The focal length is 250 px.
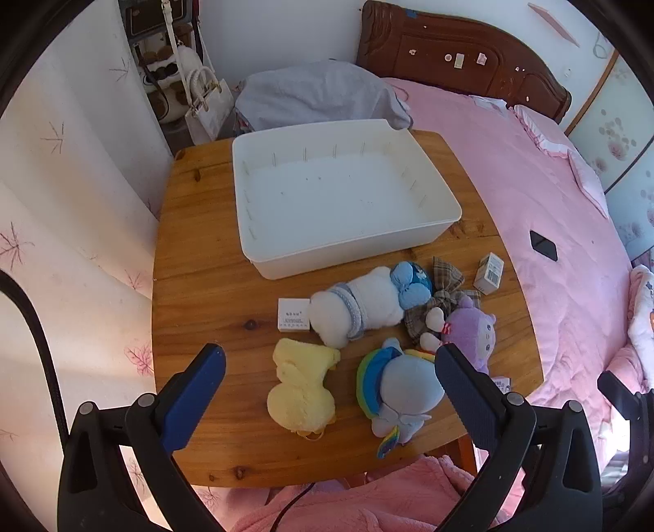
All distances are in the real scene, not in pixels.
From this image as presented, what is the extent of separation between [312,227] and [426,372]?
11.07 inches

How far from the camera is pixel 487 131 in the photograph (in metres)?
0.756

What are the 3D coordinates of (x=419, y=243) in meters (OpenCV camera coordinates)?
(0.150, -0.049, 0.394)

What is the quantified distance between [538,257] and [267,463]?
81.6 centimetres

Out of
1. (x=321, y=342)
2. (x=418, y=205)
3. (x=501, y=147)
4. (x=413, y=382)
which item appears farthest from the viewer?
(x=501, y=147)

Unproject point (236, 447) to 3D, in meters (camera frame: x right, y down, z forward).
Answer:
(-0.130, 0.249, 0.279)

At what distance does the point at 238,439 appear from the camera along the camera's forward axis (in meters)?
0.284

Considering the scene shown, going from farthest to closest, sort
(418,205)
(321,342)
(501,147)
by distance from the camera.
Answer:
(501,147), (418,205), (321,342)

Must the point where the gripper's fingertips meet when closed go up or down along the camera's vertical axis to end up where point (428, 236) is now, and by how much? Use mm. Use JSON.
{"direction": "up", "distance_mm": 93}

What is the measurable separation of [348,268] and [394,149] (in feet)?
0.872

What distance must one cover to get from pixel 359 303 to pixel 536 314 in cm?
53.9

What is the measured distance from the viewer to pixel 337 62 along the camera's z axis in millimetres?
708

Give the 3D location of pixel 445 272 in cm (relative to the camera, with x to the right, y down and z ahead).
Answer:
(18.6, -0.1, 36.7)

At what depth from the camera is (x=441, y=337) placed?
0.313 metres

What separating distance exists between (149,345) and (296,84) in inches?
31.98

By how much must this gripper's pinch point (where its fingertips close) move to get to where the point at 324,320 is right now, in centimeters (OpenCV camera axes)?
(-0.4, 2.1, 16.7)

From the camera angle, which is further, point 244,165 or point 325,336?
point 244,165

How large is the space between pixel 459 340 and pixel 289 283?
259mm

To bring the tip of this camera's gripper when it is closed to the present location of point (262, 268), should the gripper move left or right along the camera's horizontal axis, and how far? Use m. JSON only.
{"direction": "left", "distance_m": 0.084}

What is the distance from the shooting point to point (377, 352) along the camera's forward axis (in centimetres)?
28.9

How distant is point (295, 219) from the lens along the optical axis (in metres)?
0.415

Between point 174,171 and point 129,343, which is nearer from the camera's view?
point 129,343

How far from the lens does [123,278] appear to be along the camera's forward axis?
1.019ft

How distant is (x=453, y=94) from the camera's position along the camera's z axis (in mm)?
815

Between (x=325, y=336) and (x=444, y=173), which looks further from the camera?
(x=444, y=173)

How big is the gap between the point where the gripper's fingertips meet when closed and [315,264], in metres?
0.235

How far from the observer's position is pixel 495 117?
2.678ft
